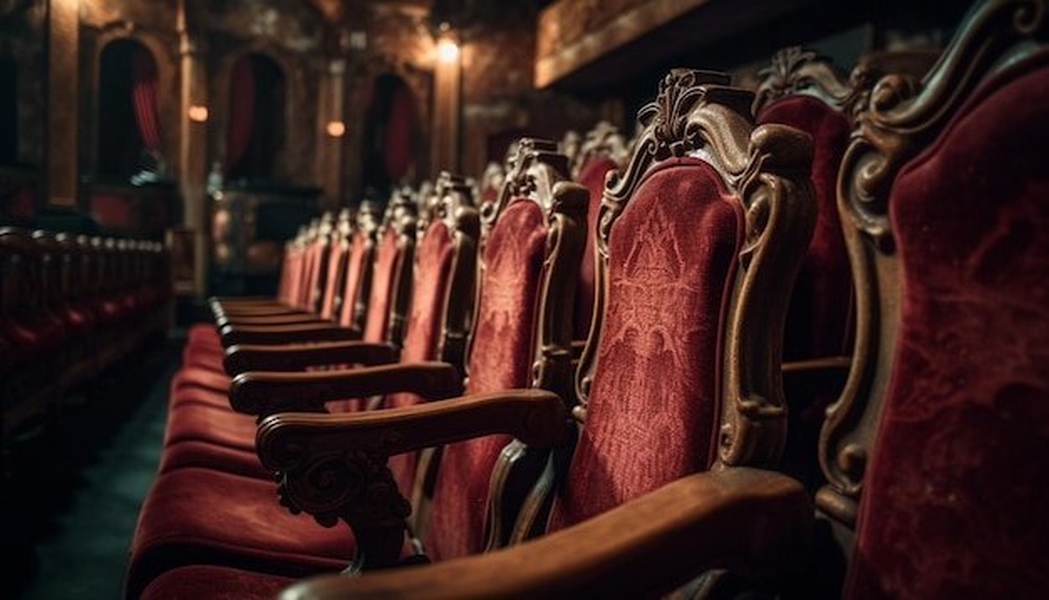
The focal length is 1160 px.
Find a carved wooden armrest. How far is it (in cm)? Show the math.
Position in the image: (366, 444)
Opposite edges: (279, 491), (563, 408)
Size in the image = √((563 − 279)² + (491 − 408)²) = 296 px
True size ≈ 42.3 cm
Distance = focal length × true size / size in the image = 1160 × 42.3 / 296 = 165.8 cm
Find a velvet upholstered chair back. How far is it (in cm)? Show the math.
Position in the image: (689, 297)
Opposite edges: (642, 495), (739, 89)
Size in the image = √((739 − 642)² + (495 − 89)²) = 417 px
True size ≈ 53.2 cm
Distance = focal length × true size / size in the image = 1160 × 53.2 / 417 = 148.0 cm
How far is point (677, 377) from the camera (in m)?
1.464
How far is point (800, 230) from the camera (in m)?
1.343
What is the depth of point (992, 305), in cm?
115.7
